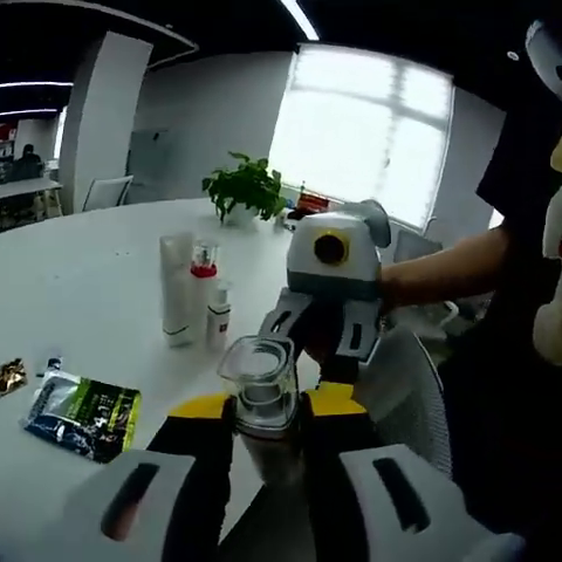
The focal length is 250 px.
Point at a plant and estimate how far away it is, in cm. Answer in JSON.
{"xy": [246, 189], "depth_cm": 101.9}
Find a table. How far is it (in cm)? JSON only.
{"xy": [52, 305], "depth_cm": 38.1}
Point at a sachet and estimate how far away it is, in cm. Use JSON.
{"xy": [87, 416], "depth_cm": 22.4}
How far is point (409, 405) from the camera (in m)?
0.21
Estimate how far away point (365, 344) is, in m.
0.15
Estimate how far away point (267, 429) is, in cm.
9.2
